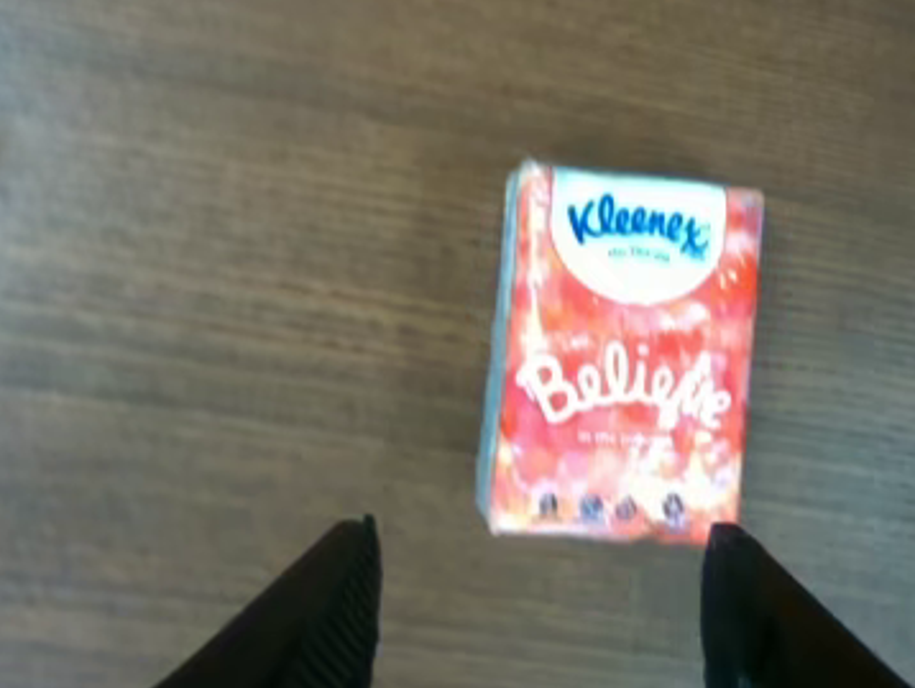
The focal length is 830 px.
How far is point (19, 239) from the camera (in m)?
0.171
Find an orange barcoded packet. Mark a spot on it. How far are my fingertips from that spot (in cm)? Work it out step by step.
Where the fingertips would meet: pixel (537, 560), depth ≈ 9.5 cm
Orange barcoded packet: pixel (612, 448), depth ≈ 15.9 cm
Ahead = object depth - fingertip depth = 15.9 - 9.5 = 6.4 cm
Right of the fingertips ≈ 1.4 cm
Down from the fingertips ≈ 0.2 cm
Straight-line distance = √(ahead² + right² + down²) = √(6.4² + 1.4² + 0.2²) = 6.6 cm
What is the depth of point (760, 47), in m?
0.204
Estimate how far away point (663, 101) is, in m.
0.198
